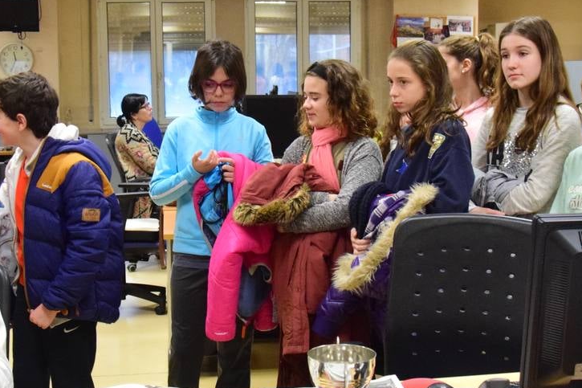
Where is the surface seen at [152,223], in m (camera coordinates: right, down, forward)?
(-0.96, 0.21, 5.62)

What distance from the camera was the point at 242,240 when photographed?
2.66 metres

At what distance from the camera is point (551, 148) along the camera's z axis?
2647mm

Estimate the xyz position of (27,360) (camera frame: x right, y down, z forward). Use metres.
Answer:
(-0.85, 0.54, 2.64)

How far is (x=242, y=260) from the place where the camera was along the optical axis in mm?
2707

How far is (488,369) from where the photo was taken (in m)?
2.17

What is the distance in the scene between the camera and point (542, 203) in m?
2.62

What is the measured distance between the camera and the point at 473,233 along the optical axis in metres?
2.14

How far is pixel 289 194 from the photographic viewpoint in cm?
265

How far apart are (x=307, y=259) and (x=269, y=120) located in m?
3.20

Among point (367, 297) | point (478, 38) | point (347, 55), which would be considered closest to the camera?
point (367, 297)

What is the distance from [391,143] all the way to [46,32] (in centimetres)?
786

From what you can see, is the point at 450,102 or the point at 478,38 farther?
the point at 478,38

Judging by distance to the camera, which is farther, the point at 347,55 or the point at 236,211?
the point at 347,55

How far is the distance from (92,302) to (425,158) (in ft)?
3.74

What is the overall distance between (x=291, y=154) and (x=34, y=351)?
111 cm

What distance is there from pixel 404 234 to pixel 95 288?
1.03 meters

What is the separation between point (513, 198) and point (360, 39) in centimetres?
806

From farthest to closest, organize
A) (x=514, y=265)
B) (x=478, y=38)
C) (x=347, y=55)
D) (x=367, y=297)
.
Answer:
(x=347, y=55)
(x=478, y=38)
(x=367, y=297)
(x=514, y=265)

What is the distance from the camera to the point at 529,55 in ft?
9.09

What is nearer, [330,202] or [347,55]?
[330,202]

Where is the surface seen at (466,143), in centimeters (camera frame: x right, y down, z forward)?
(54, -16, 248)

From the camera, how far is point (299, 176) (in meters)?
2.68
